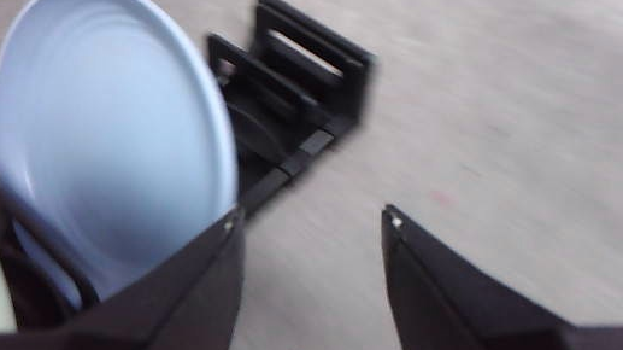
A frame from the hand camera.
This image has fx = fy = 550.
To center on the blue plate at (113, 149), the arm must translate left.
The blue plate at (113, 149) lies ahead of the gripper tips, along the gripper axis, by 16 cm.
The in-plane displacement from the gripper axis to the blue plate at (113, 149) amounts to 11 cm to the left and 5 cm down.
